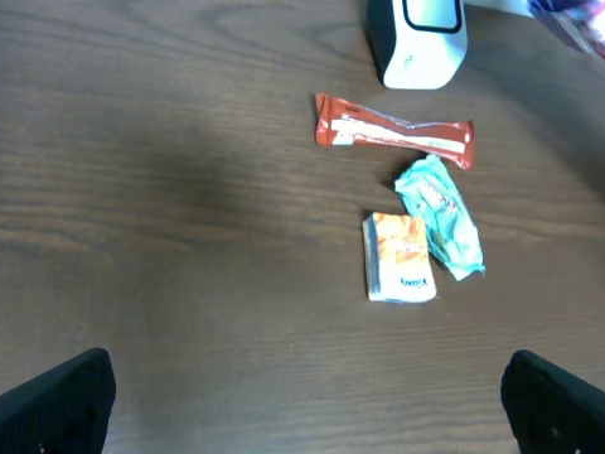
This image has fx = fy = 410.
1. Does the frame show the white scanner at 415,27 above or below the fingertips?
In the frame, the white scanner at 415,27 is above the fingertips.
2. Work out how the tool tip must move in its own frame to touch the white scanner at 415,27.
It's 10.5 centimetres right, 7.3 centimetres up and 37.9 centimetres forward.
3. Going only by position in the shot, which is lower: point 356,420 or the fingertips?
In the shot, point 356,420 appears lower than the fingertips.
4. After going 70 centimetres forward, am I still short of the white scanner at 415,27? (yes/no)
no
